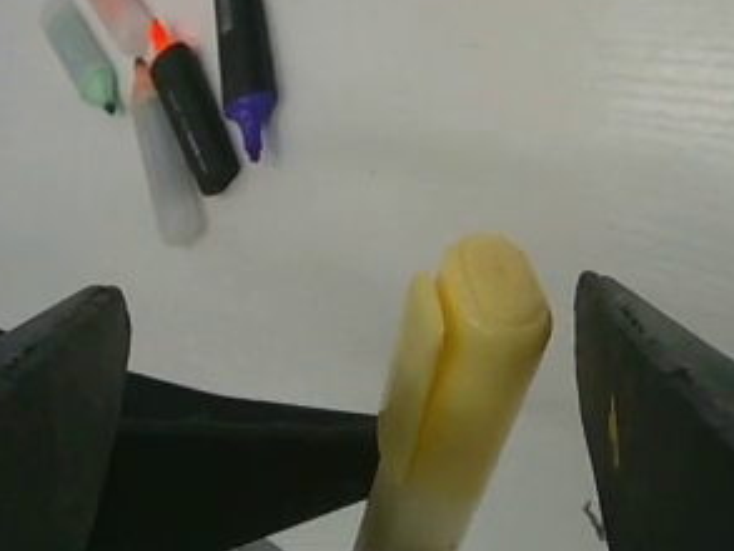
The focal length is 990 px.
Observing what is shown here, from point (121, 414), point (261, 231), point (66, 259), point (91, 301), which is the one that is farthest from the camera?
point (66, 259)

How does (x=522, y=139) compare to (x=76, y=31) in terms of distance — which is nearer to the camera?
(x=522, y=139)

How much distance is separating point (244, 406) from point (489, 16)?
0.20m

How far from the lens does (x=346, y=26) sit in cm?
38.8

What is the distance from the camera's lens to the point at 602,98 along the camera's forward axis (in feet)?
0.99

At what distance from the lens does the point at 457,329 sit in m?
0.14

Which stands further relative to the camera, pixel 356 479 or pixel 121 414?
pixel 356 479

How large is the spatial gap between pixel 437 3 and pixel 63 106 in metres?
0.29

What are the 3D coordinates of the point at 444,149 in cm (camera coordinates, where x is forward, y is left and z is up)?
(34.9, -2.7, 4.5)

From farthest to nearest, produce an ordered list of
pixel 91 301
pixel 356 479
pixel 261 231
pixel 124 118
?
pixel 124 118 > pixel 261 231 > pixel 356 479 > pixel 91 301

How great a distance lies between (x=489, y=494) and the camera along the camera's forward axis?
1.101 ft

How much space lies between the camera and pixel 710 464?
0.09 m

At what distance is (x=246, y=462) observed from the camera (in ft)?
0.62

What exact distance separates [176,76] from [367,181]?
12.6 cm

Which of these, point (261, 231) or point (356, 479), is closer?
point (356, 479)

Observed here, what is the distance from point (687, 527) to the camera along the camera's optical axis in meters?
0.10

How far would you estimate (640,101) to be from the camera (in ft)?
0.95

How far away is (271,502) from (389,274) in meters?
0.18

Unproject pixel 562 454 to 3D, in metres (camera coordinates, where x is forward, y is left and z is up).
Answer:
(0.313, -0.061, -0.055)

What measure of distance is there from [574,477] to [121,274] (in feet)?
0.94

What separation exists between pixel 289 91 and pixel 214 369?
0.13m

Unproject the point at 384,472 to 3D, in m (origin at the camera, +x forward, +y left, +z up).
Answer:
(0.175, -0.003, -0.034)

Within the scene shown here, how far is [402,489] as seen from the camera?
17.0 centimetres
